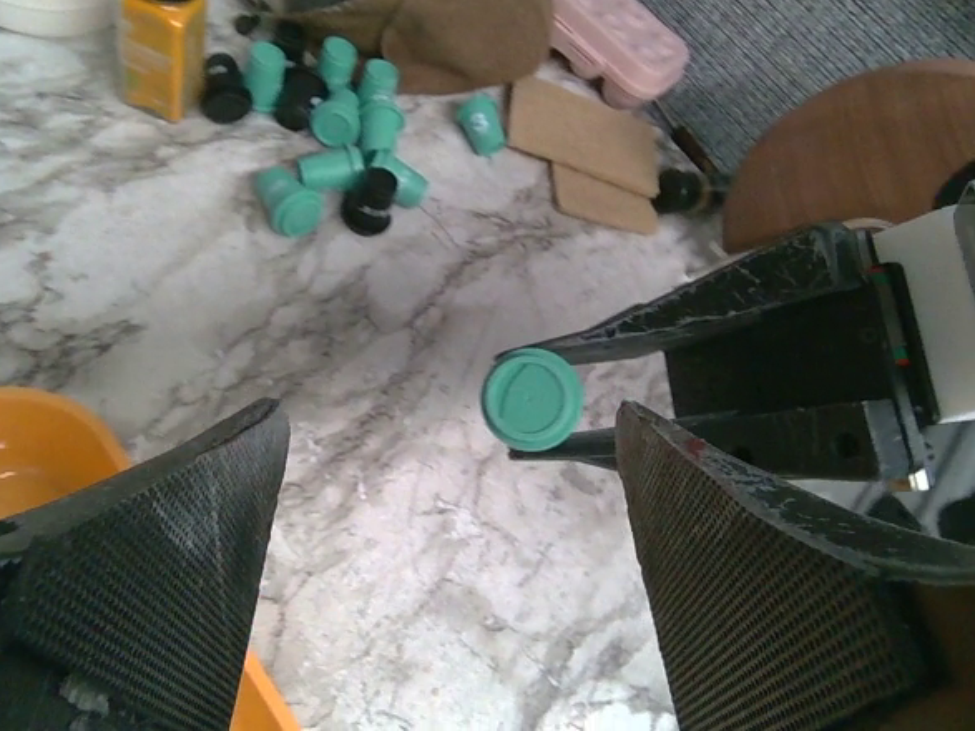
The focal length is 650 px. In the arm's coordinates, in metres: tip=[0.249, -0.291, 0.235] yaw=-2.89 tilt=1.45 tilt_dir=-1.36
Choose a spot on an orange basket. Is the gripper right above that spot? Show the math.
Orange basket: at (12, 449)
Going straight down, the gripper lands at: (274, 596)
Gap right in the picture ≈ -0.132 m
Gap up in the picture ≈ 0.050 m
Picture right, in the arm's axes = (cos(yaw), sin(yaw)) = (cos(-2.89), sin(-2.89)) = (-0.969, -0.249)
Picture up, in the arm's axes = (-sin(yaw), cos(yaw)) = (0.249, -0.969)
Move = gap right × picture right + gap up × picture up = -0.132 × (-0.969, -0.249) + 0.050 × (0.249, -0.969) = (0.140, -0.016) m
Goal = tip + move = (0.249, -0.291) + (0.140, -0.016) = (0.389, -0.307) m
Length of the move = √(0.140² + (-0.016)²) = 0.141 m
Lined up (within 0.02 m)? 0.141 ≥ 0.02, so no
